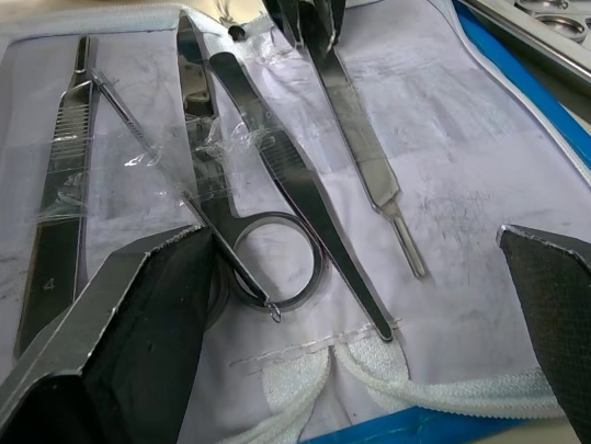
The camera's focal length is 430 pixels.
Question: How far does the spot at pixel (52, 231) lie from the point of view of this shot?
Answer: 106 mm

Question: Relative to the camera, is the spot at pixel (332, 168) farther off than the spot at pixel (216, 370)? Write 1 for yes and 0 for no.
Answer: 1

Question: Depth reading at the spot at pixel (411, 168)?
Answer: 115 mm

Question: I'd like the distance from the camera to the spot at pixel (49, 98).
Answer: 138 mm

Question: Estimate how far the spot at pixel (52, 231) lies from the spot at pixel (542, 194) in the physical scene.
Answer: 124 mm

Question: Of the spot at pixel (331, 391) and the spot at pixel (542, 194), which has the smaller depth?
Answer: The spot at pixel (331, 391)

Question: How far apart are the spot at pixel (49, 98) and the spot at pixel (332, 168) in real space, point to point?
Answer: 95 mm

